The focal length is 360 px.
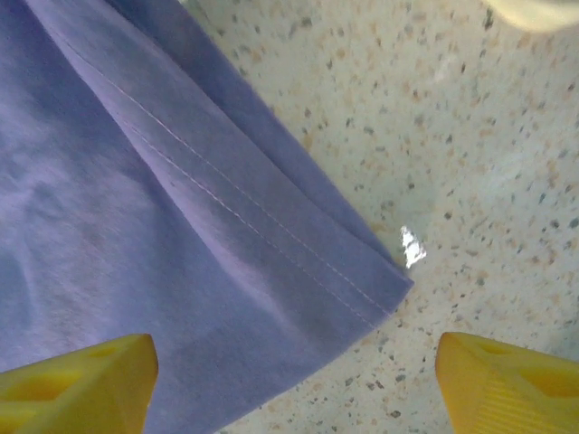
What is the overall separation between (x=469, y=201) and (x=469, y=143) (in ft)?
0.064

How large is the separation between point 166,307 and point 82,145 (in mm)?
62

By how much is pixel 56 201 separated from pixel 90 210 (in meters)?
0.012

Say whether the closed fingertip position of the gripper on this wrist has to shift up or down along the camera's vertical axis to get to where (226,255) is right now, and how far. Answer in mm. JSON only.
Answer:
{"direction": "up", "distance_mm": 23}

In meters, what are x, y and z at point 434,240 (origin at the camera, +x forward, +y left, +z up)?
(0.124, -0.050, -0.007)

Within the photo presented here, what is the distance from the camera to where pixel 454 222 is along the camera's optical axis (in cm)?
12.3

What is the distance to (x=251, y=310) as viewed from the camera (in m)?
0.127

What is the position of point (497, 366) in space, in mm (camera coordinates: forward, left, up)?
(71, -42, -29)

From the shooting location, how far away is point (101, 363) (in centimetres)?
7.4

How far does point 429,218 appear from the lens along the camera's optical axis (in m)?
0.122

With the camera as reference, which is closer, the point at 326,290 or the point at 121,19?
the point at 121,19

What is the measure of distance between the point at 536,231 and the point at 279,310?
0.095 metres

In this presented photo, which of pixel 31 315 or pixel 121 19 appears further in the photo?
pixel 31 315

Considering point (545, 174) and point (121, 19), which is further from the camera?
point (545, 174)

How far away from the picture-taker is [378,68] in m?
0.113

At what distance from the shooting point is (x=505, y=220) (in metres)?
0.123

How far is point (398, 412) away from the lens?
5.35 inches

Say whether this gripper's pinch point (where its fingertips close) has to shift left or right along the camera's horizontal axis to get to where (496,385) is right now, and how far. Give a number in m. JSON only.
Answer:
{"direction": "right", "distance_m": 0.039}

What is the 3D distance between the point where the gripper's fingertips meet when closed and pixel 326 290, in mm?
36

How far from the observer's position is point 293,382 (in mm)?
132

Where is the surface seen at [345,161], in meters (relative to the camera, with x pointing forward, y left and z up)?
(0.118, -0.018, 0.020)

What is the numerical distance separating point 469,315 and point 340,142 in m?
0.079

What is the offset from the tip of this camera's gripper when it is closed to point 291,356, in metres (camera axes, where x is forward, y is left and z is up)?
(0.037, 0.001, -0.016)

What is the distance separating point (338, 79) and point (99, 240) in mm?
97

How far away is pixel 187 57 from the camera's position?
11.1cm
